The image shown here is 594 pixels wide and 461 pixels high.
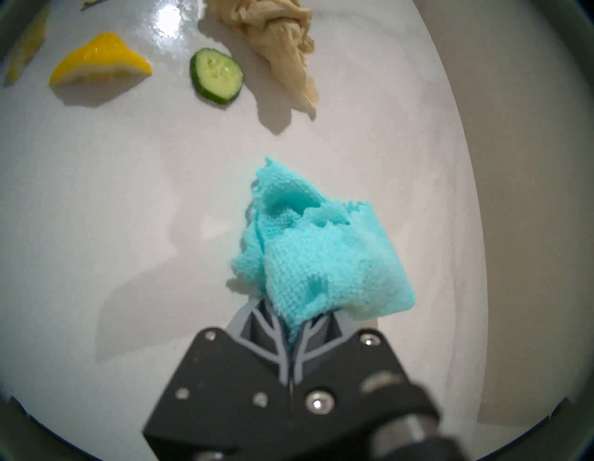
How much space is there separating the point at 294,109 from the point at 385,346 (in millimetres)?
136

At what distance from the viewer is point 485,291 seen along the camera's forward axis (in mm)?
485

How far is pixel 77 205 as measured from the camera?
68mm

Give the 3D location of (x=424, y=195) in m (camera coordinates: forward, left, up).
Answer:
(0.261, -0.157, 0.039)

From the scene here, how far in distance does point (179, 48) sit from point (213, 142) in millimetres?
52

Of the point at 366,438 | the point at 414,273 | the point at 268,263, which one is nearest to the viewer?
the point at 366,438

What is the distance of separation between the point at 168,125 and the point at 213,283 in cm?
7.1

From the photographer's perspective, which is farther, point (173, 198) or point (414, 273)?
point (414, 273)

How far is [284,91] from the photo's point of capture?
0.445ft

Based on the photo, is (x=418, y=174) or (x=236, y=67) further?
(x=418, y=174)

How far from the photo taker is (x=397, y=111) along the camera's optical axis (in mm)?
243

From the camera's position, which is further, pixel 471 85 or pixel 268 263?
pixel 471 85

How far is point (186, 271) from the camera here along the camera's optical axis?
0.090 m

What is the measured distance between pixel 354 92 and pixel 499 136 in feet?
2.204

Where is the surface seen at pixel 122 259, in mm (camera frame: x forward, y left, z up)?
(76, 62, -12)

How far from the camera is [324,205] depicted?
107 mm

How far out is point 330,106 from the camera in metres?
0.164

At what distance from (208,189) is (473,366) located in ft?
1.997

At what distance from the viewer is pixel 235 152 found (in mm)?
110

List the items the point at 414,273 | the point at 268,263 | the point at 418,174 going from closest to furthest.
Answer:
the point at 268,263
the point at 414,273
the point at 418,174

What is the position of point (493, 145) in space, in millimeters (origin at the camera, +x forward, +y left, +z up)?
(566, -590, 241)

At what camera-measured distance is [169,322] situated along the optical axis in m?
0.083

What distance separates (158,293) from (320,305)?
2.44 inches
